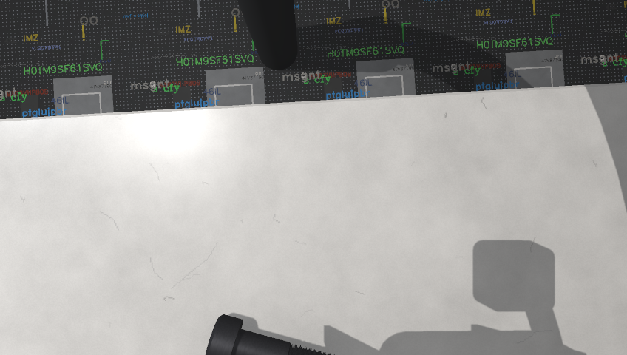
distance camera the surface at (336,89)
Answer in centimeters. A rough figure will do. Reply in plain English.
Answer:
The surface at (336,89) sits 92 cm from the camera.
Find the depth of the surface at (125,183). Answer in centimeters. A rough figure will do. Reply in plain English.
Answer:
The surface at (125,183) is at a depth of 27 cm.
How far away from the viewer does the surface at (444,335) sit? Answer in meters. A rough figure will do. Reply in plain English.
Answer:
Measured from the camera, the surface at (444,335) is 0.27 m away.
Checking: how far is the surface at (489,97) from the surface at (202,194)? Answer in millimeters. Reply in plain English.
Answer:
As the crow flies, the surface at (489,97) to the surface at (202,194) is 208 mm.
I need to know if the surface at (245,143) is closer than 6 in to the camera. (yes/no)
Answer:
No.
